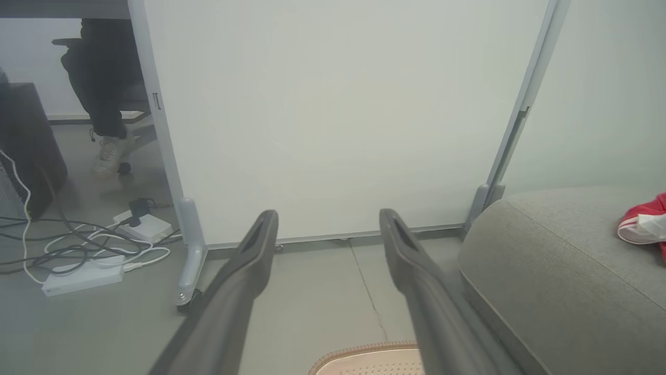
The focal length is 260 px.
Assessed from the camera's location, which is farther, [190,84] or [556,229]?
[190,84]

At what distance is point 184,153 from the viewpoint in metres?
0.612

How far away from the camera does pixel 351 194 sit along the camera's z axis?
0.779 meters

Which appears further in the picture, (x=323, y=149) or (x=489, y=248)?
(x=323, y=149)

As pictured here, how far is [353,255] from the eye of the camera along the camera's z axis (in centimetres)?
87.5

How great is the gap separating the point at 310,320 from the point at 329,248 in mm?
287

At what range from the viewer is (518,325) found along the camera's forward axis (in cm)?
50.3

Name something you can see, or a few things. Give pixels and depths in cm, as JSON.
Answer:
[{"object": "grey seat", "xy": [546, 260], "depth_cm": 45.7}]

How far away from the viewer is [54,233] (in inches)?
33.72

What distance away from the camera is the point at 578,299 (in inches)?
15.70

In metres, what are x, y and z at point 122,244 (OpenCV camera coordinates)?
(-0.712, 0.154, 0.830)

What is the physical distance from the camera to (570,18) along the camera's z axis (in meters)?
0.647

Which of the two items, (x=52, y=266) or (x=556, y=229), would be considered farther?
(x=52, y=266)

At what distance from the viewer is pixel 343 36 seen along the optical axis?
1.852 ft

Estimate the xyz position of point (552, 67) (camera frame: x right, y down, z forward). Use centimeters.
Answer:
(64.5, -38.9, 71.9)

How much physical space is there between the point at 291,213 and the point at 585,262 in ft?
2.163

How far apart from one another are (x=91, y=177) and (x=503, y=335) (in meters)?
1.824

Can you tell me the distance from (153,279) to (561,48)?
1.358m
